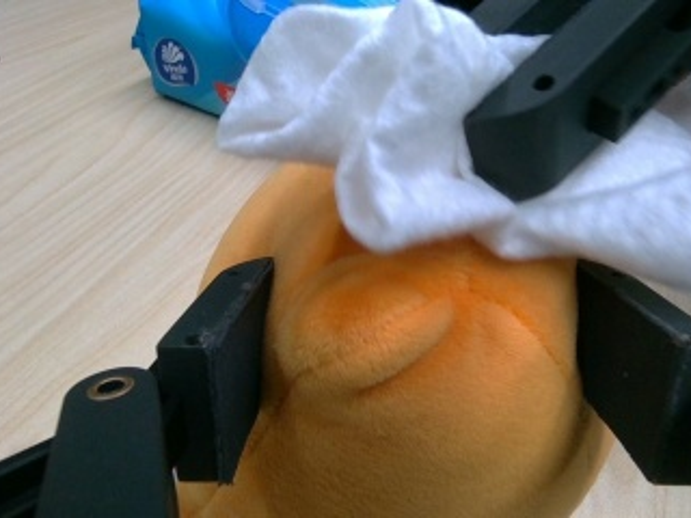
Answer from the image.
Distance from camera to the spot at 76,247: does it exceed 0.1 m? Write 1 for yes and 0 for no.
1

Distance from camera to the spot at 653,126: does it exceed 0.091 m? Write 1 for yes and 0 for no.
0

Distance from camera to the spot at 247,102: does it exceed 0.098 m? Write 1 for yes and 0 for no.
0

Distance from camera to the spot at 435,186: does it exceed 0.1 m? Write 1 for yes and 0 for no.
0

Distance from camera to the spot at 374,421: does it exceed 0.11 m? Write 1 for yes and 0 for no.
0

